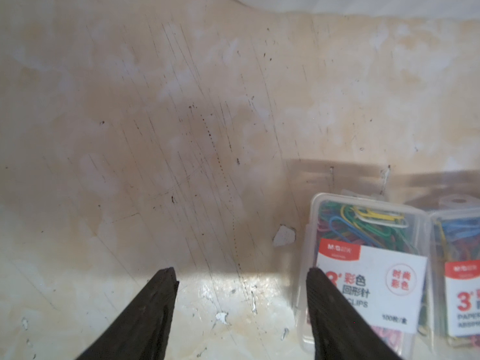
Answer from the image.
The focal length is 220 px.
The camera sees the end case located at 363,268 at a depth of 0.095 meters.
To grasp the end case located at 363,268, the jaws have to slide right.
